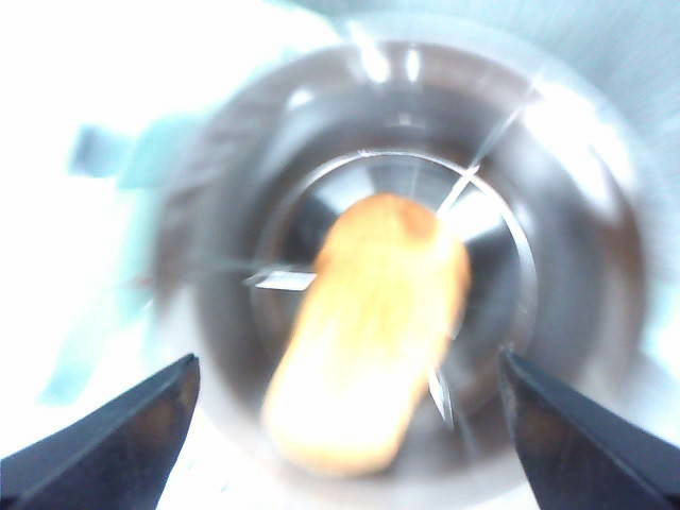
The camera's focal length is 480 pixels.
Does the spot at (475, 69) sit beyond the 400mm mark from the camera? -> No
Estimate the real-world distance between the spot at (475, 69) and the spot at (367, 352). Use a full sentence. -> In the real scene, the spot at (475, 69) and the spot at (367, 352) are separated by 122mm, point to point.
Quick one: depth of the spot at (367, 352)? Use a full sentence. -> The camera sees the spot at (367, 352) at a depth of 166mm.
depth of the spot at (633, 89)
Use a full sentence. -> The range from the camera to the spot at (633, 89) is 280mm.
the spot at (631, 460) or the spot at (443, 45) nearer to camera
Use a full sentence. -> Between the spot at (631, 460) and the spot at (443, 45), the one that comes first in depth is the spot at (631, 460).
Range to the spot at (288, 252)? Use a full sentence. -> The spot at (288, 252) sits 239mm from the camera.
